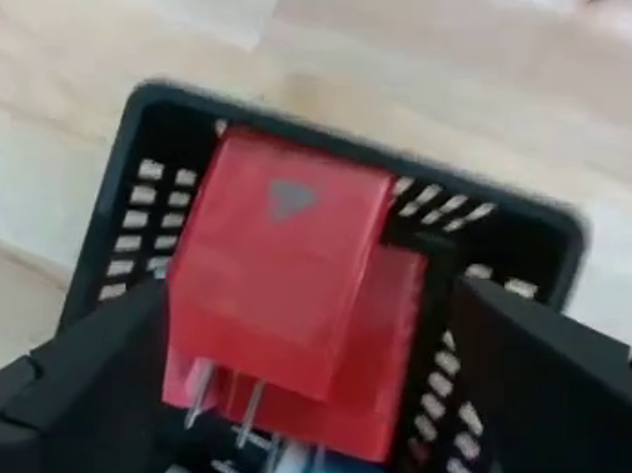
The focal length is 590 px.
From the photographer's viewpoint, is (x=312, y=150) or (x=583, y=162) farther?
(x=583, y=162)

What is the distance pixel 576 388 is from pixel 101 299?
12.1cm

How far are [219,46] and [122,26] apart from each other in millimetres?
34

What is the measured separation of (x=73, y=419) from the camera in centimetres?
6.6

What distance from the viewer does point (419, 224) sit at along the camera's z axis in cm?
18.2

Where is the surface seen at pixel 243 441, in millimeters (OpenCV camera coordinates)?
(-23, 64, 186)

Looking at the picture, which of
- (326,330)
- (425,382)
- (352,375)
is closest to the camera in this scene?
(326,330)

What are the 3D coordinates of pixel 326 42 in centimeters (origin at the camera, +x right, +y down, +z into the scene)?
(0.3, -6.3, 19.3)

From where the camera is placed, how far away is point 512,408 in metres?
0.089

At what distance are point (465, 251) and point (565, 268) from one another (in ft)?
0.154

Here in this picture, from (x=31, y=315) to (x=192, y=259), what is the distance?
0.312 feet

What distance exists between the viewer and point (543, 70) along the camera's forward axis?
0.191 metres

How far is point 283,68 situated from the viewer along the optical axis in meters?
0.193

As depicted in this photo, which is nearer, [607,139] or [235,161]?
[235,161]

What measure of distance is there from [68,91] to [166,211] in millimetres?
63

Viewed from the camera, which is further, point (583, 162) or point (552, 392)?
point (583, 162)

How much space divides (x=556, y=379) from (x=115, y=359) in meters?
0.057

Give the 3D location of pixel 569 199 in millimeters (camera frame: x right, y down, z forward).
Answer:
(80, -12, 193)

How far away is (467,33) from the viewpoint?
0.628 feet

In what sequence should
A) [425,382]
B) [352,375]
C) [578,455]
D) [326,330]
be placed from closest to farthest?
[578,455], [326,330], [352,375], [425,382]

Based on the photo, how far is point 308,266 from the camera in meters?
0.138

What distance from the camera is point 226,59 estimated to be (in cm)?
19.3

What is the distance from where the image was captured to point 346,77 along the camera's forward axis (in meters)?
0.193
